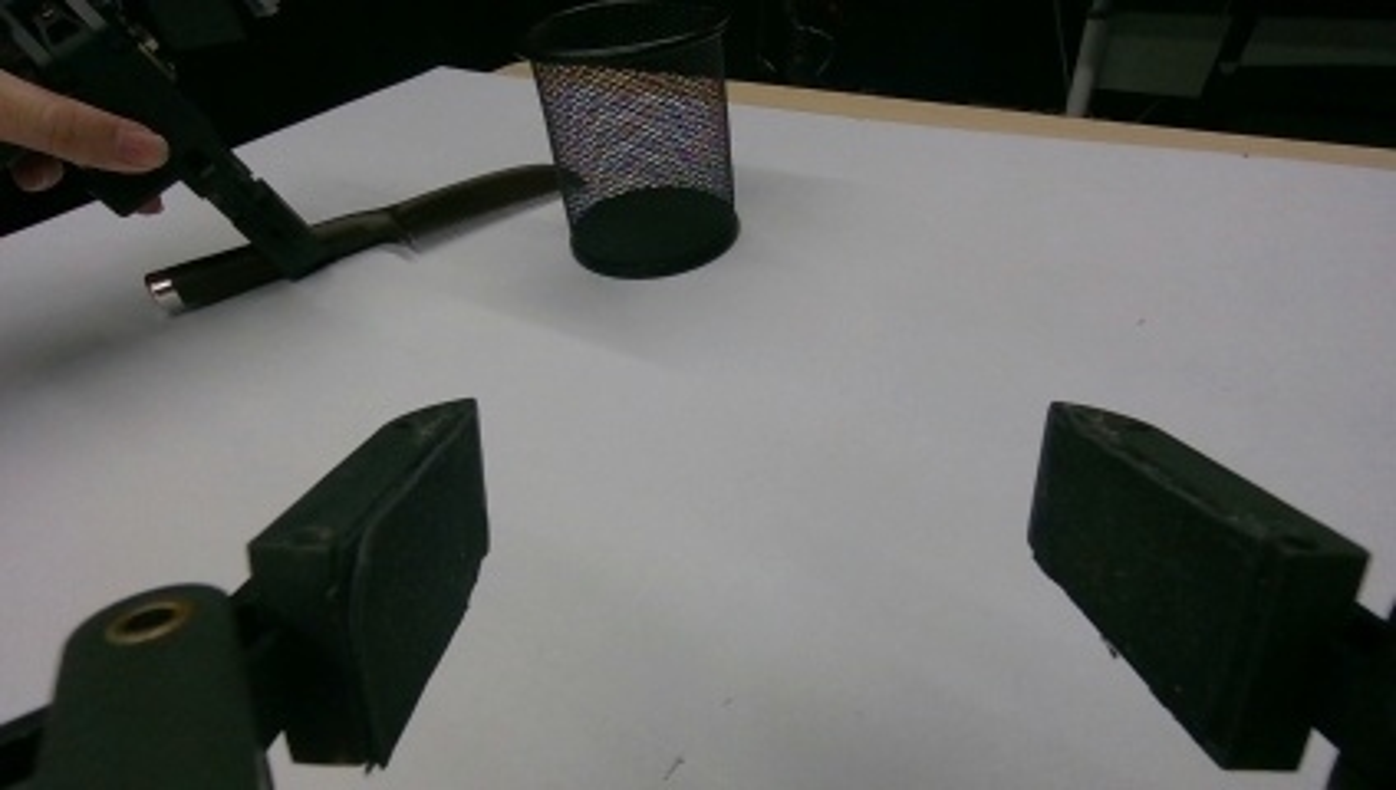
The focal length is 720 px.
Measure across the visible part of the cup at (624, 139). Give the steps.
Actual span ≈ 7.5 cm
Edges: (552, 143), (730, 134)
Apparent span = sqrt((730 - 552)^2 + (143 - 134)^2) = 178 px
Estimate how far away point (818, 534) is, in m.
0.207
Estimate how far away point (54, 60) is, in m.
0.251
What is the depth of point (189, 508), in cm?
24.1
